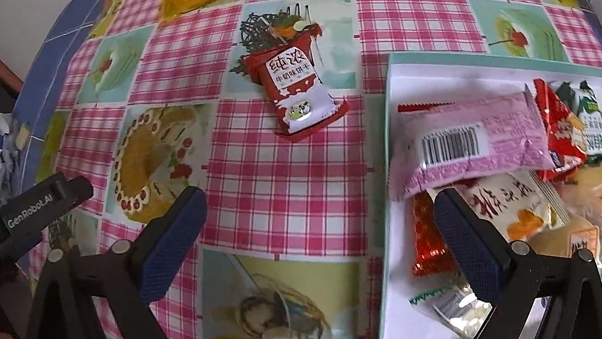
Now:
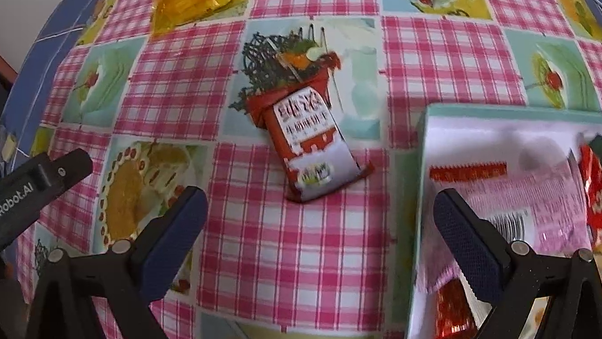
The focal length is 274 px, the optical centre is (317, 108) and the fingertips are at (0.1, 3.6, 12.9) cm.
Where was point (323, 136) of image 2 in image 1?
[305, 81]
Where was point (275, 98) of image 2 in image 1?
[267, 57]
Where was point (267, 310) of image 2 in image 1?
[262, 240]
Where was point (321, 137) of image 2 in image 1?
[303, 82]
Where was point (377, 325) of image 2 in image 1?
[361, 250]
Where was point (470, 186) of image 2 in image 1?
[428, 110]
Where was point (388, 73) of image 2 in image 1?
[362, 36]
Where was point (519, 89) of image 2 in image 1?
[482, 45]
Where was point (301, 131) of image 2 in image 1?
[288, 78]
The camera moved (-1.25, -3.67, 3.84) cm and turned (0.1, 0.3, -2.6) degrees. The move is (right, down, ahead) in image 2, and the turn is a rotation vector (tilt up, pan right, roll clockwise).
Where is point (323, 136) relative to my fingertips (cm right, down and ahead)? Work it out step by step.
In image 1: (305, 81)
Lens distortion: small
Without the rotation = (305, 81) rotated by (-0.1, -0.3, 2.6) degrees = (305, 81)
Disparity in y = 81 - 136 = -55 px
Pixels from centre = 81 - 108 = -27 px
Depth = (focal length · move down - pixels from centre · move ahead) / disparity = (274 · (-3.67) - (-27) · 3.84) / (-55) = (-1005.58 - (-103.68)) / (-55) = -901.9 / (-55) = 16.4 cm
Right of the camera = (x - centre x) · depth / focal length = (323 - 317) · 16.4 / 274 = 0.4 cm
Down from the camera = (y - centre y) · depth / focal length = (136 - 108) · 16.4 / 274 = 1.7 cm
From the fingertips = (right, down, depth) - fingertips = (0.4, 1.7, 16.4) - (0.1, 3.6, 12.9) = (0.3, -1.9, 3.5) cm
Is that point where the fingertips would close? no
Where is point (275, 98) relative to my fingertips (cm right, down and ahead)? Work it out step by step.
In image 1: (267, 57)
Lens distortion: small
Without the rotation = (267, 57) rotated by (-0.1, -0.3, 2.6) degrees = (268, 55)
Disparity in y = 55 - 98 = -43 px
Pixels from centre = 55 - 108 = -53 px
Depth = (focal length · move down - pixels from centre · move ahead) / disparity = (274 · (-3.67) - (-53) · 3.84) / (-43) = (-1005.58 - (-203.52)) / (-43) = -802.06 / (-43) = 18.7 cm
Right of the camera = (x - centre x) · depth / focal length = (275 - 317) · 18.7 / 274 = -2.9 cm
Down from the camera = (y - centre y) · depth / focal length = (98 - 108) · 18.7 / 274 = -0.7 cm
From the fingertips = (right, down, depth) - fingertips = (-2.9, -0.7, 18.7) - (0.1, 3.6, 12.9) = (-3.0, -4.3, 5.8) cm
Is that point where the fingertips would close? no
